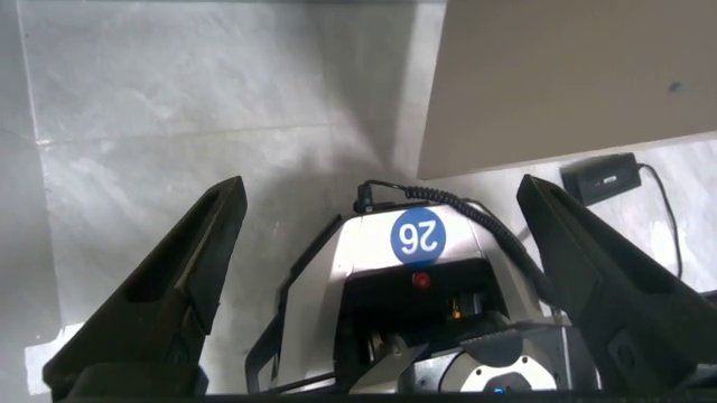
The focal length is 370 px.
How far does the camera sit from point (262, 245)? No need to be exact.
The depth is 77 cm.
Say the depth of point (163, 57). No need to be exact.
73 cm from the camera.
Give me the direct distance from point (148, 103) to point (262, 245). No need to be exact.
36 cm or so.
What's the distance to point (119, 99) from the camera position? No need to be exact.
Roughly 71 cm from the viewpoint.
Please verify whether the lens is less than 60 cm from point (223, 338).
no
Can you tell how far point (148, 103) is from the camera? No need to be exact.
72 cm from the camera.
